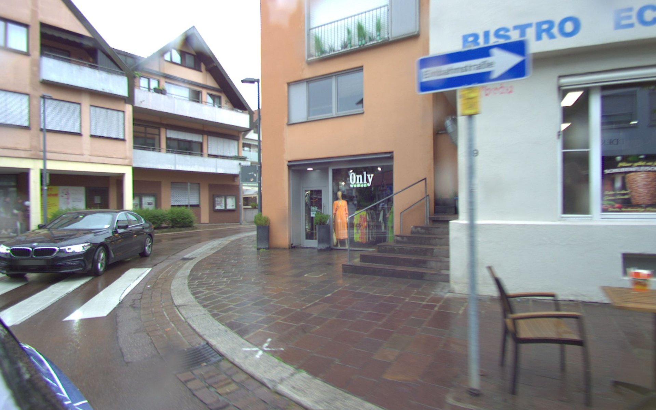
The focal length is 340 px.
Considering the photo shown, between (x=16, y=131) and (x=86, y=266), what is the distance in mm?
12736

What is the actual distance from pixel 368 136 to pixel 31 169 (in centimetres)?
1597

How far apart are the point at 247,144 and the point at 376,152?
32.5 meters

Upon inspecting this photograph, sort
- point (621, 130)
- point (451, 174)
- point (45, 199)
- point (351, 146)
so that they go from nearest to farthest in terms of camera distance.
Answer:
point (621, 130)
point (451, 174)
point (351, 146)
point (45, 199)

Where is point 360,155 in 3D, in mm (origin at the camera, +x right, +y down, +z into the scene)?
(1159, -1444, 10417)

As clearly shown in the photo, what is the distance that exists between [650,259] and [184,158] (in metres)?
22.8

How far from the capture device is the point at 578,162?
4900 mm

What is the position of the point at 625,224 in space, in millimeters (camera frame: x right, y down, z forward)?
(3984, 263, 4494)

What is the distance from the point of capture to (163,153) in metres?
23.0

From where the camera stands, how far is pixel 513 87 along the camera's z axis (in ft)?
8.10

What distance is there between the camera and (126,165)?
61.6ft

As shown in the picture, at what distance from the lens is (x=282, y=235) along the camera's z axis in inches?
462

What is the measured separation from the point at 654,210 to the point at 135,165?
22.2 metres

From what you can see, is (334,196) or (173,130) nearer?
(334,196)

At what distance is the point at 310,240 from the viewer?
12447 mm

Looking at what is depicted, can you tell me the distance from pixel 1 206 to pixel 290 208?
48.1 ft

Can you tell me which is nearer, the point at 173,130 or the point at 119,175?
the point at 119,175

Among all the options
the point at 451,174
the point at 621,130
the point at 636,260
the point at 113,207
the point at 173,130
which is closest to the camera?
the point at 636,260

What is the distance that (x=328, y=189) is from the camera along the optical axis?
11.6m

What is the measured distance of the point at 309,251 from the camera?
11864 millimetres

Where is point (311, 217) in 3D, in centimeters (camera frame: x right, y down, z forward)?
(-40, 46, 1209)

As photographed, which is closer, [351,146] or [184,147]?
[351,146]

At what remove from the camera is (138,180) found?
859 inches
